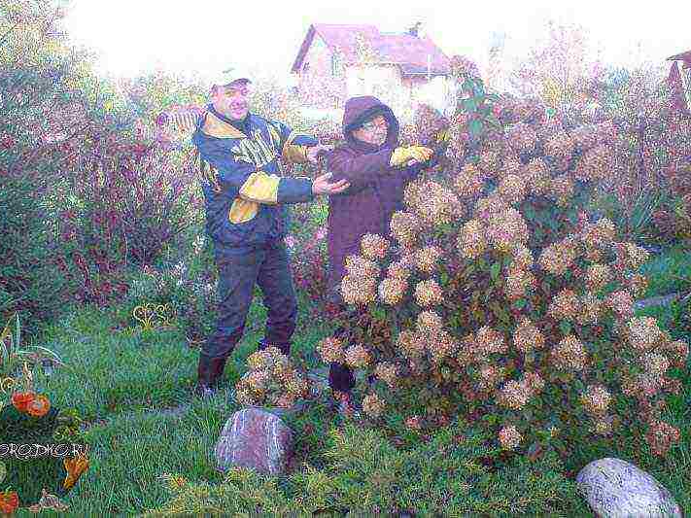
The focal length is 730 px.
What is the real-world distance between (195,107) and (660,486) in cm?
1011

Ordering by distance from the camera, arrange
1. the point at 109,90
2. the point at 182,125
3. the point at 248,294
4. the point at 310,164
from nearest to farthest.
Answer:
the point at 248,294, the point at 310,164, the point at 182,125, the point at 109,90

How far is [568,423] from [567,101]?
14.4m

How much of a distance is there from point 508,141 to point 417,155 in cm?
44

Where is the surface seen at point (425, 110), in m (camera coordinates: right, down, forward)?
(0.41, -0.76, 3.72)

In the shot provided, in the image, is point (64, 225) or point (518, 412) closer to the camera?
point (518, 412)

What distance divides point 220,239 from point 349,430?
5.02ft

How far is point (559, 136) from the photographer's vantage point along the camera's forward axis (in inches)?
125

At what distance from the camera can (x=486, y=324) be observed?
3.13m

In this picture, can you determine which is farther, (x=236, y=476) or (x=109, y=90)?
(x=109, y=90)

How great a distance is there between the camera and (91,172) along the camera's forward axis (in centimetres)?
790

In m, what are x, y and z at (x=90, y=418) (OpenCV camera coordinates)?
(-1.51, 0.95, 4.34)

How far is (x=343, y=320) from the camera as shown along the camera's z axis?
3.47m

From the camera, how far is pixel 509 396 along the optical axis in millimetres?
2997

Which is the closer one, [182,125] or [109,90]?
[182,125]

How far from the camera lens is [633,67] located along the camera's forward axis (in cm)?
2286

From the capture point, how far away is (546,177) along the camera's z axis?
3148mm

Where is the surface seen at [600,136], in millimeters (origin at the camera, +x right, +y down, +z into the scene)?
(1106, -532, 3163)

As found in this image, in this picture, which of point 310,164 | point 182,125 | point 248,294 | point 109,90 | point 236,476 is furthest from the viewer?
point 109,90

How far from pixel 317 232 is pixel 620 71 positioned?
1811cm

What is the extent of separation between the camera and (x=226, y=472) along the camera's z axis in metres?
3.51

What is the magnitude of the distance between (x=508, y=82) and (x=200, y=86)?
8.98 metres

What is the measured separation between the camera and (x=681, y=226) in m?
8.89
